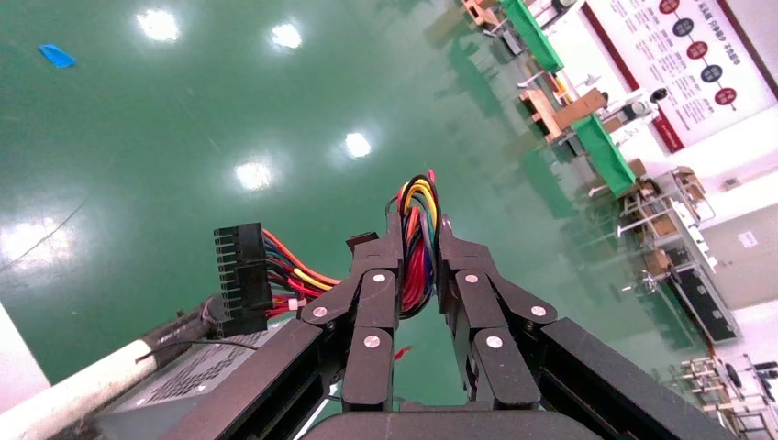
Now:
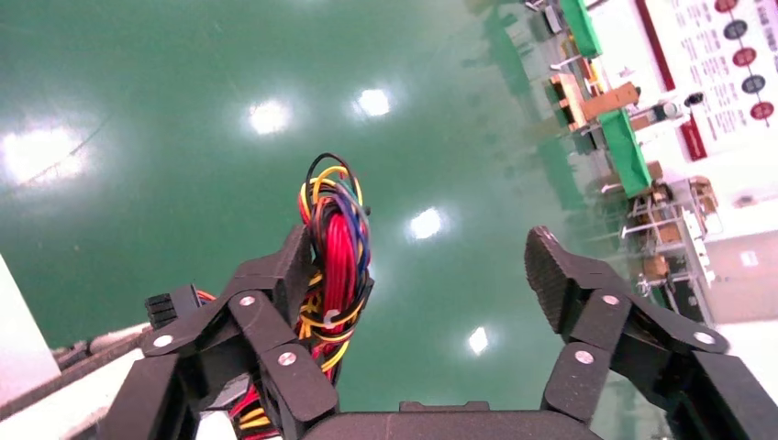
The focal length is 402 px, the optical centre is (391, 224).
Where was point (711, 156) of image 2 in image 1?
[688, 146]
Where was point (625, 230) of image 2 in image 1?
[620, 229]
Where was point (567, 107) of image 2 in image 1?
[540, 120]
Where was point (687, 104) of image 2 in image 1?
[653, 100]
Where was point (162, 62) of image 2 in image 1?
[142, 130]
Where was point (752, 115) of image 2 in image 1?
[717, 101]
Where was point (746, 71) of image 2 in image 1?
[702, 63]
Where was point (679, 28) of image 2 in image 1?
[631, 34]
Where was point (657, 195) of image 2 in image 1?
[644, 191]
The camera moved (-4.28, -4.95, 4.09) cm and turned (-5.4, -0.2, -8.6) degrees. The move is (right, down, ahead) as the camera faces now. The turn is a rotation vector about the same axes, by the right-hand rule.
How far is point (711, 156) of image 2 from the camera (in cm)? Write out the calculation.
Match in image 1: (688, 146)
Lens distortion: small
Corrected for the turn = (688, 146) rotated by (5.4, 0.2, 8.6) degrees = (707, 153)
Parallax in x = 707 - 711 = -4 px, too small to triangulate
Depth by eye ≈ 605.7 cm
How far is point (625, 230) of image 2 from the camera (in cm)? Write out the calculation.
Match in image 1: (620, 229)
Lens distortion: small
Corrected for the turn = (620, 229) rotated by (5.4, 0.2, 8.6) degrees = (621, 226)
Parallax in x = 621 - 625 = -4 px, too small to triangulate
Depth by eye ≈ 622.2 cm
